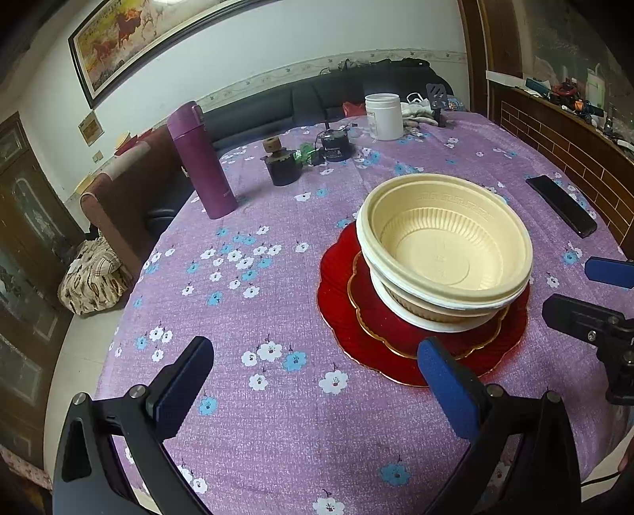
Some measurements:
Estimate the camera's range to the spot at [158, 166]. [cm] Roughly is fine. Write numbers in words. one hundred thirty centimetres
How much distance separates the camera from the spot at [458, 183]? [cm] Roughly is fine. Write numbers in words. twenty centimetres
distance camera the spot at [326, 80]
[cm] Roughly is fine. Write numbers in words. one hundred twenty-one centimetres
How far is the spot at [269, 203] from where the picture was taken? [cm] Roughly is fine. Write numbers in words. forty-two centimetres
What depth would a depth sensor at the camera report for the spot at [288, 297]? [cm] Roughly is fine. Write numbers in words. twenty-eight centimetres
